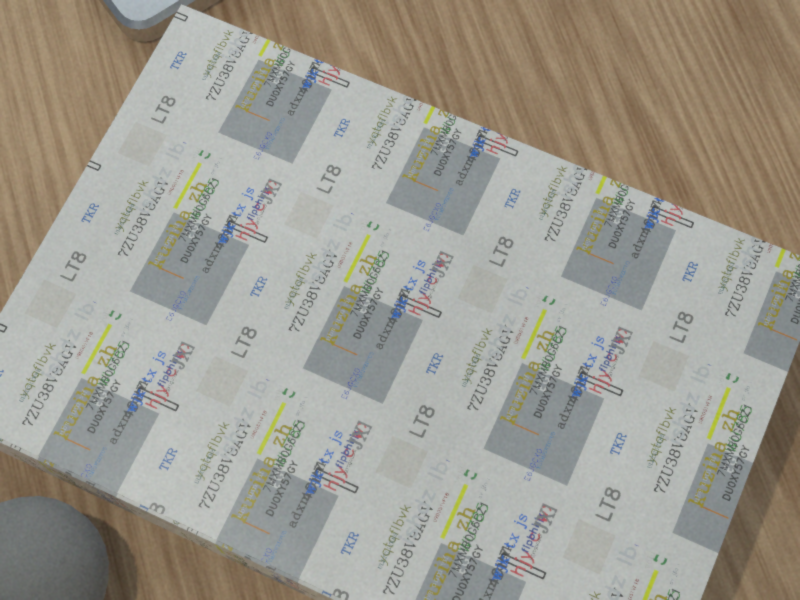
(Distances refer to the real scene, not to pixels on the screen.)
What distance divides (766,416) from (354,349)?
11.8 centimetres

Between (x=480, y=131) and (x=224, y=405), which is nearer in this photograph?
(x=224, y=405)

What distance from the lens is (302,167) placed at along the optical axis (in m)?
0.408

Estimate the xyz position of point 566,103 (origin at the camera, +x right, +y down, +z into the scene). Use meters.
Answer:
(0.055, -0.065, 0.447)

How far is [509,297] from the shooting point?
0.393 meters

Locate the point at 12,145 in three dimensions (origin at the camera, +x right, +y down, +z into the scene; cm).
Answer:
(-12.7, -5.1, 44.5)

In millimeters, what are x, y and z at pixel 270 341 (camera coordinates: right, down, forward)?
(-37, 12, 390)

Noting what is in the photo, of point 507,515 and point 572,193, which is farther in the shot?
point 572,193

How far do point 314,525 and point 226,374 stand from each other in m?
0.050

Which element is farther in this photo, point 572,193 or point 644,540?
point 572,193

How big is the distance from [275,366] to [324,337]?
16 millimetres

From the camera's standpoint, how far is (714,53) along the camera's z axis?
0.452 meters

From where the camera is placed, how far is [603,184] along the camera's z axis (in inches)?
15.93

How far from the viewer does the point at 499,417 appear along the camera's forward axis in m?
0.382

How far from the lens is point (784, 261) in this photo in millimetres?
396

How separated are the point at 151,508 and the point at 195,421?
27 millimetres

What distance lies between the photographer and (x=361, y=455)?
1.242 feet

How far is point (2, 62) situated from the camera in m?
0.455

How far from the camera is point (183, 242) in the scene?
400 millimetres

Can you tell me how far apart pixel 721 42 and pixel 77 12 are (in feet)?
0.713

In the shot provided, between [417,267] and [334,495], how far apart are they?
0.233 feet
